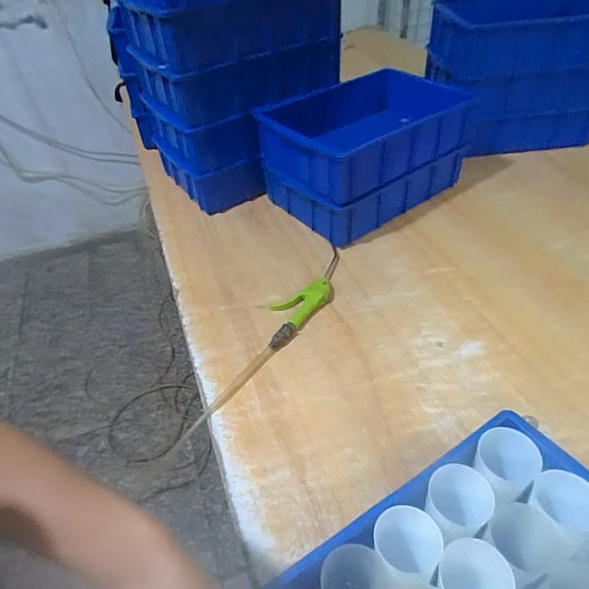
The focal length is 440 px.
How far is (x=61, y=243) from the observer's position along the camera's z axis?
2.321 meters

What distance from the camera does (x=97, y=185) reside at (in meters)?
2.223

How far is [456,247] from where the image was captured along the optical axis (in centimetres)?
88.5

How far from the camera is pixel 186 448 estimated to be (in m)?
1.360

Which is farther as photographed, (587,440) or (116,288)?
(116,288)

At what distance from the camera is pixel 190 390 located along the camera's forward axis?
1530 mm

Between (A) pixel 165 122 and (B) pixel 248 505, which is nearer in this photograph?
(B) pixel 248 505

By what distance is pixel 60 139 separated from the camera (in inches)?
83.96

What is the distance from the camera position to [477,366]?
0.672 metres

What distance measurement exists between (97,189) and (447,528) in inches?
88.83

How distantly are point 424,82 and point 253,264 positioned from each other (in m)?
0.651

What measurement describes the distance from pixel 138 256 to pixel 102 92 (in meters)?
0.705

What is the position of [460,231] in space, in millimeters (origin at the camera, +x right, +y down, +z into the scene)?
(348, -133, 922)

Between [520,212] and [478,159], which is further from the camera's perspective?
[478,159]

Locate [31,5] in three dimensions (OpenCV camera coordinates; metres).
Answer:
(-1.114, -1.220, 1.908)

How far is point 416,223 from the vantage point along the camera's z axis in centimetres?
94.0

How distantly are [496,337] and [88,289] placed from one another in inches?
70.66

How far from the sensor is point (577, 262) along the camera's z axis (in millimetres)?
860

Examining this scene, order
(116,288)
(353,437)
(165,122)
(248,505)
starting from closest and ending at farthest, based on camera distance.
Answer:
1. (248,505)
2. (353,437)
3. (165,122)
4. (116,288)

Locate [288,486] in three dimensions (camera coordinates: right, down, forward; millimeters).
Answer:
(-7, 243, 554)

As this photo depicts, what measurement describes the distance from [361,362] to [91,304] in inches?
62.48

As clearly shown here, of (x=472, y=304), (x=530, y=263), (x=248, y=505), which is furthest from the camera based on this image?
(x=530, y=263)

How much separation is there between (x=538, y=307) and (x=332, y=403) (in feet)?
1.350
